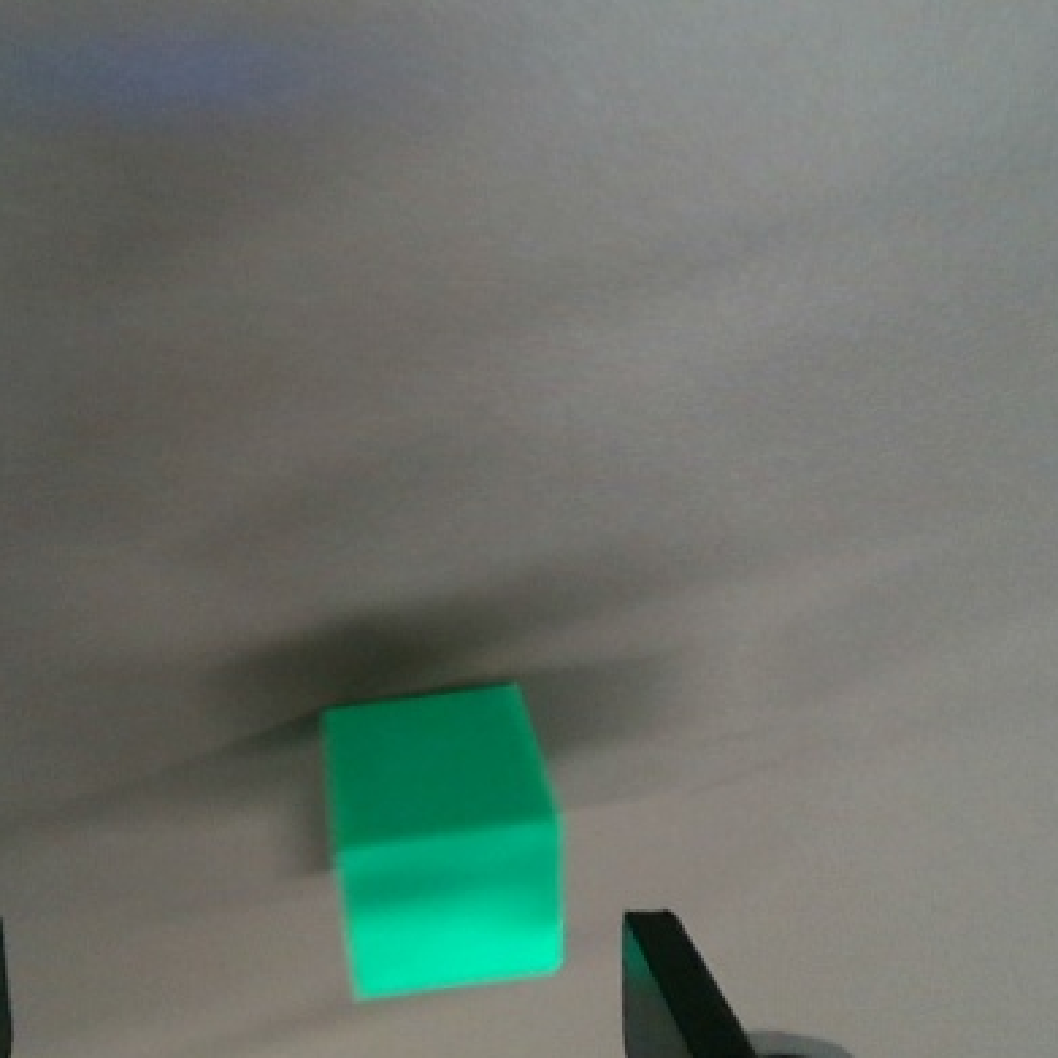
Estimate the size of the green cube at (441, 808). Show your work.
Actual size: about 4.9 cm
Endpoints: (425, 696), (466, 983)
Size in pixels = sqrt((466 - 425)^2 + (983 - 696)^2) = 290 px
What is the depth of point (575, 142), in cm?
15.1
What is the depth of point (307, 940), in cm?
22.7
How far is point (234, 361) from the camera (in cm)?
16.2
